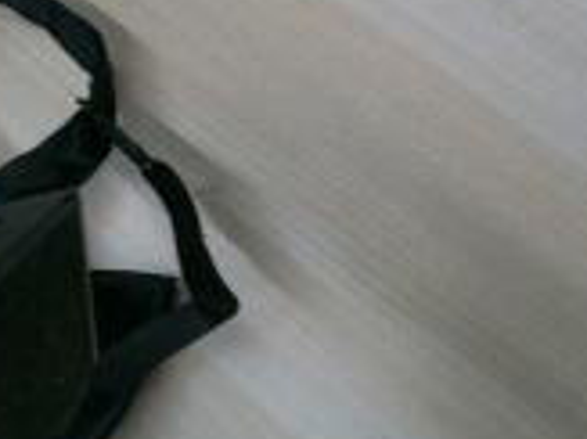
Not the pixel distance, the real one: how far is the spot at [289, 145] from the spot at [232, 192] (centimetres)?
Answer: 1.7
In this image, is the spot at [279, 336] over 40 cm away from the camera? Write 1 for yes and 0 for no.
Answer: 0
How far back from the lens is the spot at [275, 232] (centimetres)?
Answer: 17.6
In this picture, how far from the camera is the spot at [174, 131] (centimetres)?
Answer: 18.5
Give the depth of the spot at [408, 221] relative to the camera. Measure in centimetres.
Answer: 16.8
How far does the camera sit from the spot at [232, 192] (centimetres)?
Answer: 18.0
